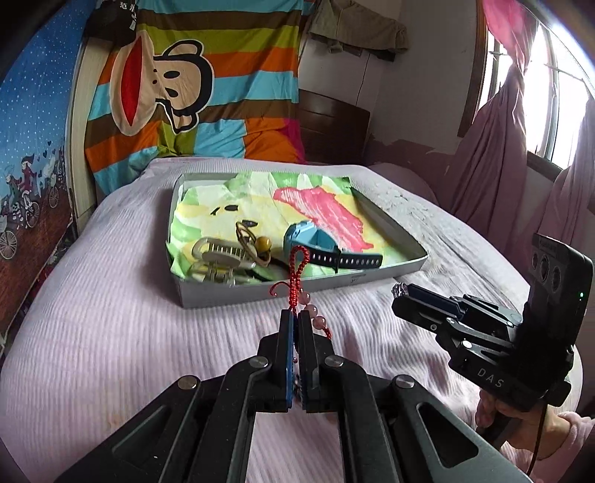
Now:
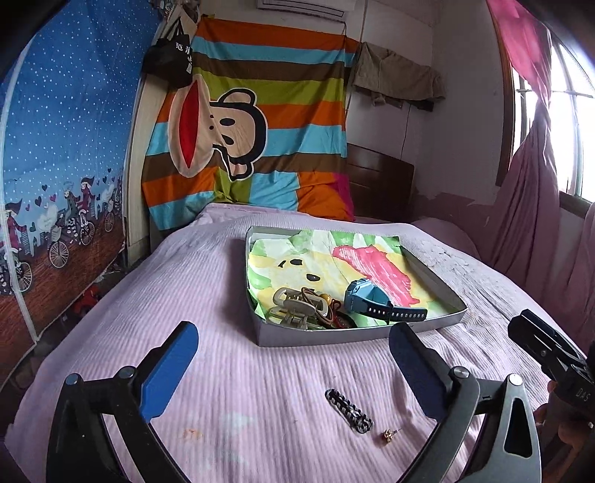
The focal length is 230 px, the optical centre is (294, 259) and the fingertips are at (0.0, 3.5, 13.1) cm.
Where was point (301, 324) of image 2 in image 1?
[227, 279]
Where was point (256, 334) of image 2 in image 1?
[179, 296]
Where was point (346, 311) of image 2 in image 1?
[286, 259]
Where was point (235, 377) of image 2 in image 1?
[154, 351]
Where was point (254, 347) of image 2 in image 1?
[177, 311]
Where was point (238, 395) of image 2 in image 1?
[158, 372]
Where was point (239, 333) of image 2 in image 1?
[160, 296]
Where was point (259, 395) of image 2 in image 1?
[182, 369]
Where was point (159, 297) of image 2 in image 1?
[78, 266]
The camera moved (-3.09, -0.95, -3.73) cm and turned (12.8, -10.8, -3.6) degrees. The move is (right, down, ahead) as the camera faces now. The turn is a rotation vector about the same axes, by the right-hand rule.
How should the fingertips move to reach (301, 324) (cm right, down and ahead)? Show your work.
In image 1: (227, 279)
Lens distortion: too large to triangulate
Depth by eye ~ 23.1 cm
Right of the camera ~ 0.8 cm
Down from the camera ~ 6.8 cm
Offset = (right, down, depth) - fingertips = (0.8, 6.8, 23.1) - (0.0, 3.5, 13.1) = (0.8, 3.3, 10.0) cm
Between the fingers? no
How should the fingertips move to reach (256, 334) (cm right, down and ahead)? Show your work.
In image 1: (179, 296)
Lens distortion: too large to triangulate
Depth by eye ~ 22.6 cm
Right of the camera ~ -3.9 cm
Down from the camera ~ 7.8 cm
Offset = (right, down, depth) - fingertips = (-3.9, 7.8, 22.6) - (0.0, 3.5, 13.1) = (-3.9, 4.3, 9.5) cm
Between the fingers? no
